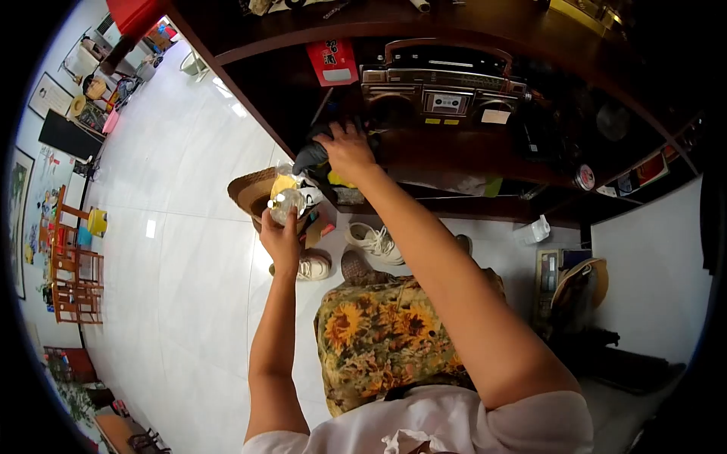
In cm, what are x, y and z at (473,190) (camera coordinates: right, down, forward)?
(34.8, -7.8, 68.1)

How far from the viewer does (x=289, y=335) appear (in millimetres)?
390

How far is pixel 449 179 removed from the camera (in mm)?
654

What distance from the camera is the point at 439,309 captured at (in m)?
0.27

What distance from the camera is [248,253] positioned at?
101.1 centimetres

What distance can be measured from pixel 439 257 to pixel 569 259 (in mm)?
903

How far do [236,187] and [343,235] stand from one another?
460mm

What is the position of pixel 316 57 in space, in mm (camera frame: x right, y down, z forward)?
(-112, -371, 449)

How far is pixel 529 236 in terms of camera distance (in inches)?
28.23

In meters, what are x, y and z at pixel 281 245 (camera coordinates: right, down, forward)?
(-0.150, 0.056, 0.405)

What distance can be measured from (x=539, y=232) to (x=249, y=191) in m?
1.04

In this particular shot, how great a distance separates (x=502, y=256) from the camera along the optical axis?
33.35 inches

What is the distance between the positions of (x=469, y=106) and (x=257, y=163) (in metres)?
1.06

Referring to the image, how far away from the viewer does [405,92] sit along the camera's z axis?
1.248 ft

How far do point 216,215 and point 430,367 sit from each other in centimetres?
121.2

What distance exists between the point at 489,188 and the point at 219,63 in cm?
74.7

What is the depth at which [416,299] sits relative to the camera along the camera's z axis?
386 mm

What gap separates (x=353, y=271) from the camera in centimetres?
85.9
